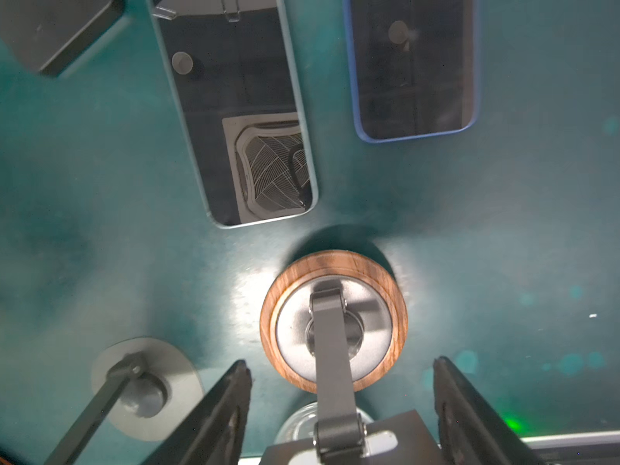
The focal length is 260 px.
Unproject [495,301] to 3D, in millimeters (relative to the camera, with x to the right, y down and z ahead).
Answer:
(129, 45, 169)

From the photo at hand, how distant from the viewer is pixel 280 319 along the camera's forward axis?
6.35 inches

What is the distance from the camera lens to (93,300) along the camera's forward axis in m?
0.208

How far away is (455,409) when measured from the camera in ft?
0.233

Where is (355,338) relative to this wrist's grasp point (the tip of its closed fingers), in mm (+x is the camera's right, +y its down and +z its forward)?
(17, 10, 58)

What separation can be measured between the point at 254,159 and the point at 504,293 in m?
0.187

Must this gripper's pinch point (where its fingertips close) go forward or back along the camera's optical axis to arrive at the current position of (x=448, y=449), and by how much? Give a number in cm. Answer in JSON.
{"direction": "back", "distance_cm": 2.1}

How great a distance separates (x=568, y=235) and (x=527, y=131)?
0.070 meters

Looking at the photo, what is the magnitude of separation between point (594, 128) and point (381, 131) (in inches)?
5.13

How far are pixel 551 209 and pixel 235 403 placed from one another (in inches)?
7.92

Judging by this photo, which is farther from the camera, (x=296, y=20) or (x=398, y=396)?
(x=398, y=396)

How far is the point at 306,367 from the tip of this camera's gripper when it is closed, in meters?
0.077

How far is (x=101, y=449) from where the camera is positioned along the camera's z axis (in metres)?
0.239

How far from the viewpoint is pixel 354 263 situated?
0.155m

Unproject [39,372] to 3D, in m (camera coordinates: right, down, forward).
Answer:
(-0.204, 0.099, 0.228)

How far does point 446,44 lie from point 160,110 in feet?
0.575

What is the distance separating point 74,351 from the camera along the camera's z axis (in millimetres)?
220

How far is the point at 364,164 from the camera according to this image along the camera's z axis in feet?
0.533

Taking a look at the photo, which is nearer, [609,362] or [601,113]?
[601,113]

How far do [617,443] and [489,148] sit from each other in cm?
24.1

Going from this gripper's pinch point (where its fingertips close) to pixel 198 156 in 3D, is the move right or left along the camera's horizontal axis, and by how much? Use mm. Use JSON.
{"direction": "left", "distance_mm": 79}

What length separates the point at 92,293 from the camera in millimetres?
207

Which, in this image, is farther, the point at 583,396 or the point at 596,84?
the point at 583,396

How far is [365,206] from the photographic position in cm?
16.8

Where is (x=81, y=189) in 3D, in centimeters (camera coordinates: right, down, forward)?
(-14.9, -2.7, 19.1)
